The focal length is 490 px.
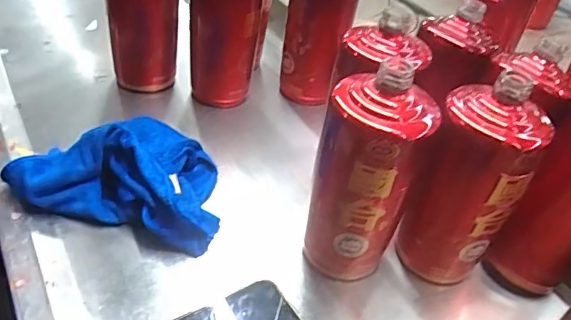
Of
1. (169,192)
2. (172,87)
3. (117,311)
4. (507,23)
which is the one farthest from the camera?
(172,87)

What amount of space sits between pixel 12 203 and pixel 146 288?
0.153 meters

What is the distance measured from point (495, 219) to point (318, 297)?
0.162 meters

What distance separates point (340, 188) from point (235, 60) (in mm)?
270

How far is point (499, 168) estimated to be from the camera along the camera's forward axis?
0.358 meters

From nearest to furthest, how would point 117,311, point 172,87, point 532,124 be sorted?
point 532,124 < point 117,311 < point 172,87

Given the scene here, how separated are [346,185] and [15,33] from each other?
1337 millimetres

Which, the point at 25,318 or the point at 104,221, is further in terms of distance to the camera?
the point at 104,221

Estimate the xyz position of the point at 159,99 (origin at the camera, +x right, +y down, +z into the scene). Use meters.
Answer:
(-0.163, -0.078, 0.638)

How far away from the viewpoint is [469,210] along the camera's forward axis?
0.385 metres

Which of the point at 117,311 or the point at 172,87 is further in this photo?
the point at 172,87

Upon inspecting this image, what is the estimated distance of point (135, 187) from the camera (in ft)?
1.464

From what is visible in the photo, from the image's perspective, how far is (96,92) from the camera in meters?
1.530

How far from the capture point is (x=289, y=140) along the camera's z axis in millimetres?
597

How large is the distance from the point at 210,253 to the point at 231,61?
0.241 meters

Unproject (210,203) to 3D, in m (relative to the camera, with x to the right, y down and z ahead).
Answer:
(-0.074, 0.043, 0.493)

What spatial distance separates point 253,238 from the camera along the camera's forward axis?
46.8 cm

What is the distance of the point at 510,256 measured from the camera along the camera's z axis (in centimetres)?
47.1

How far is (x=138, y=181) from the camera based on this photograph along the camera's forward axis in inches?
17.70

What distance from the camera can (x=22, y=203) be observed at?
0.451m

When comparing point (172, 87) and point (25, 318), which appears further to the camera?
point (172, 87)

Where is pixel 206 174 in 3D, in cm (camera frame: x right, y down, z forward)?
(-8.3, 1.5, 52.1)

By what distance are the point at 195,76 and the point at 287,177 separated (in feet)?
0.618
